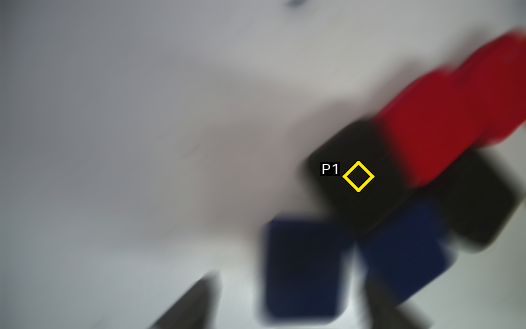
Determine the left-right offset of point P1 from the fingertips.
Right: 5.2 cm.
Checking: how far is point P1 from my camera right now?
About 11.8 cm.
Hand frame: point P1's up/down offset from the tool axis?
Up: 3.4 cm.
